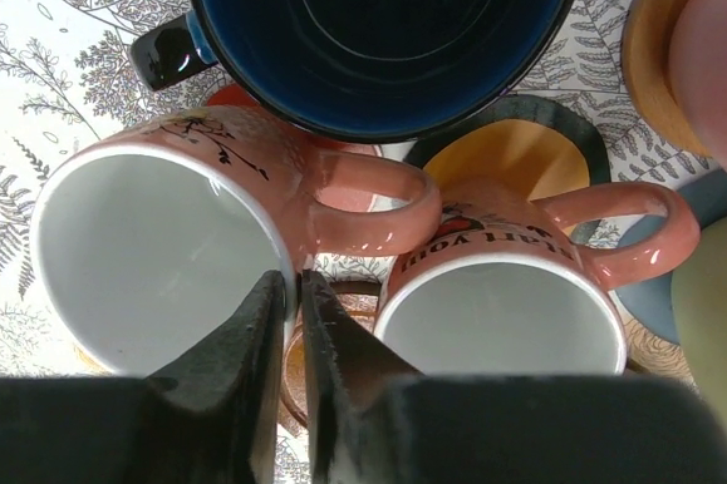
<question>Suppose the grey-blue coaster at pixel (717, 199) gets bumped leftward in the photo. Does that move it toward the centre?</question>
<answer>yes</answer>
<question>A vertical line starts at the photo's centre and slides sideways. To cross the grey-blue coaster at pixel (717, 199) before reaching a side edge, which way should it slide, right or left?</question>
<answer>right</answer>
